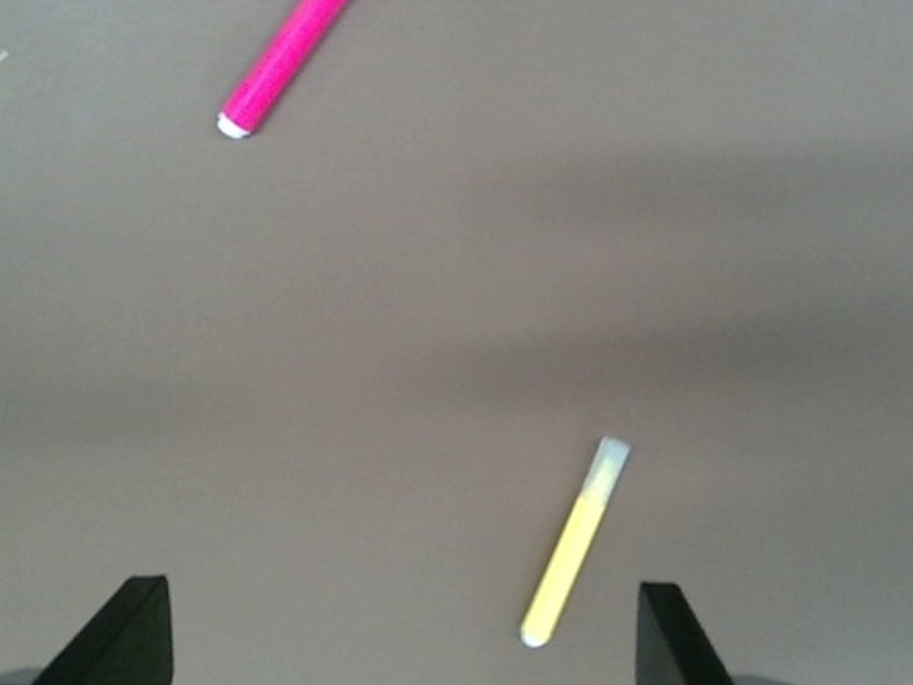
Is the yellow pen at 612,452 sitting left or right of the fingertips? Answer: Right.
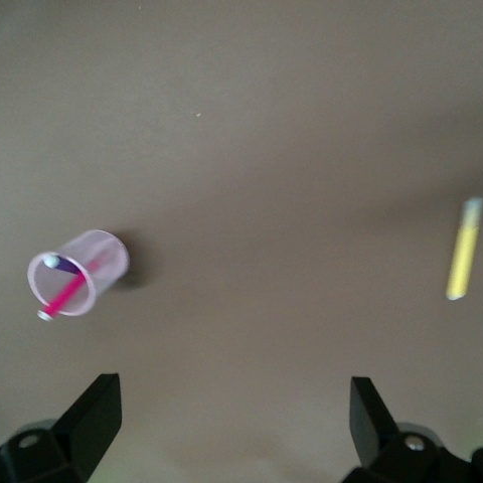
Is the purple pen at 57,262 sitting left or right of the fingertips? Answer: Left.
